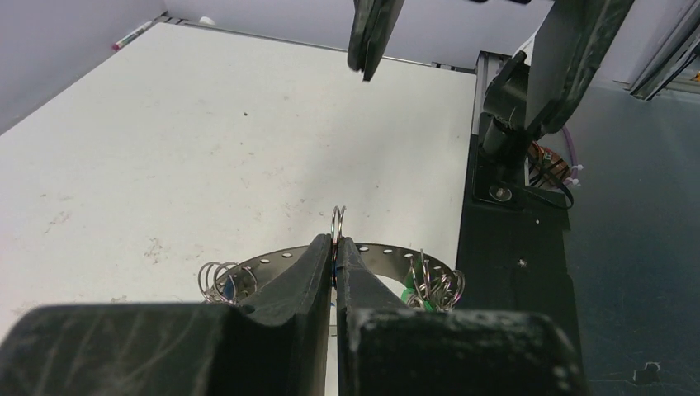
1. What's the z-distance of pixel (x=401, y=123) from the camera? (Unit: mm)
That's 588 mm.
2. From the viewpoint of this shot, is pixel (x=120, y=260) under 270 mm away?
no
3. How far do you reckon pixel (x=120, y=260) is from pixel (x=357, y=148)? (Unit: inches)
Around 13.5 in, point to point.
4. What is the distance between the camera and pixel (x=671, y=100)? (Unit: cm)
Depth: 65.0 cm.
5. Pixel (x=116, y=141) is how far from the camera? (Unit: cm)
Its depth is about 54.4 cm.
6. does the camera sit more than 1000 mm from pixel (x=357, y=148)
no
